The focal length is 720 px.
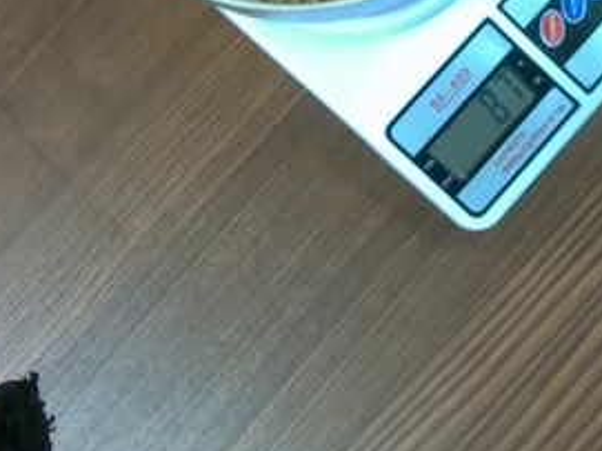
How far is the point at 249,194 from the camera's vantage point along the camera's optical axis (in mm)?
326

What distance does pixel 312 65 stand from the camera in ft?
0.987

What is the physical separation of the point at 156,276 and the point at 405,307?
11.0cm

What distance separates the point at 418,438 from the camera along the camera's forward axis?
0.313 m

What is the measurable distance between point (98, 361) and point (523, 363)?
18.4 cm

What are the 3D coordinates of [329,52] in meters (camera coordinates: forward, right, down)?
(0.300, 0.012, -0.073)

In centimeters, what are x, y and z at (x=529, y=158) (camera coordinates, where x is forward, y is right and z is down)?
(29.6, 9.7, -2.8)

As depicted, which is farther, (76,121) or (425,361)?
(76,121)

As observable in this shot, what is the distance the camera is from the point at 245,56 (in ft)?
1.076

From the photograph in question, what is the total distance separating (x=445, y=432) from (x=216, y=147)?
0.160 meters

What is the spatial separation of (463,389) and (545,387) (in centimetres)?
3.6

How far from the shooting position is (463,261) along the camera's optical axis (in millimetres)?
313

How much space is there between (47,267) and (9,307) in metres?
0.024

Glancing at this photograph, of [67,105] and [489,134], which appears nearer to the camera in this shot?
[489,134]

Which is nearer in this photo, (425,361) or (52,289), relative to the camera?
(425,361)

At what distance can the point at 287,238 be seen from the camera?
1.059ft

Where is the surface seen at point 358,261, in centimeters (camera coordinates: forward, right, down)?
(31.8, 2.6, 1.5)

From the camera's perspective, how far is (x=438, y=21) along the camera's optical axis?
0.967 ft

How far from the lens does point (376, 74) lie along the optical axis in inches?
11.72

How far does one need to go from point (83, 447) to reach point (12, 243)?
9.4 cm

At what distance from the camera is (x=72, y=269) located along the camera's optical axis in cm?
33.5
